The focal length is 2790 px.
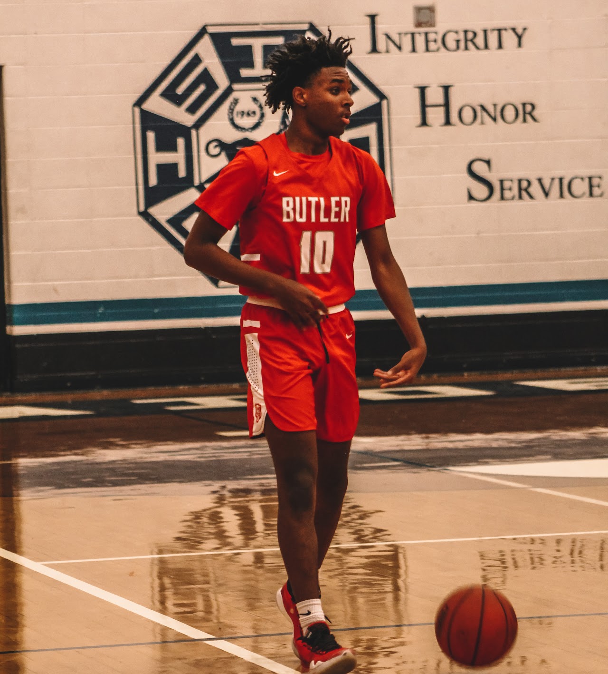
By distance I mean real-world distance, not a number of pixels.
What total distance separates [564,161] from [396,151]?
6.40ft

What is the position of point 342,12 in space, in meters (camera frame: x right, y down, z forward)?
(0.43, -3.57, 30.78)

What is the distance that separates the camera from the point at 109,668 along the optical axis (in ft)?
32.0

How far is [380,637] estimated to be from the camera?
10289 millimetres

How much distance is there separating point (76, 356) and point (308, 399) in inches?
808

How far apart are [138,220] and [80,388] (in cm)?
192

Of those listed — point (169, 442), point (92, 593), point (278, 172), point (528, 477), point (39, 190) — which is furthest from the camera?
point (39, 190)

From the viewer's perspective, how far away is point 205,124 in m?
30.5

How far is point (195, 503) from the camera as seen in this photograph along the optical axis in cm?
1658

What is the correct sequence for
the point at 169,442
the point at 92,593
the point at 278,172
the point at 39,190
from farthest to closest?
the point at 39,190
the point at 169,442
the point at 92,593
the point at 278,172

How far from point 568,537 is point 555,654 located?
166 inches

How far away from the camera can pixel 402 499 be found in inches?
647

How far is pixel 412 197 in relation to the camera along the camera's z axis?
3092 cm

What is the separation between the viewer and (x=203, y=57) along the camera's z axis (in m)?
30.4

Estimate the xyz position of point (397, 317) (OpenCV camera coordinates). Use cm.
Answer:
(35, -7, 1051)

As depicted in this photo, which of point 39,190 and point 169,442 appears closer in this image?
point 169,442

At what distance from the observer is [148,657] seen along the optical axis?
9961 millimetres

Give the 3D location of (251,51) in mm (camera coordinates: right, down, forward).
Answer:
(-570, -3123, 30594)

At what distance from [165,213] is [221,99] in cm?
141

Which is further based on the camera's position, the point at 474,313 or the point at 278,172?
the point at 474,313

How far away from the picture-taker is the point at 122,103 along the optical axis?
98.6 feet

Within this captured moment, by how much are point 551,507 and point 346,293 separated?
5.61 meters
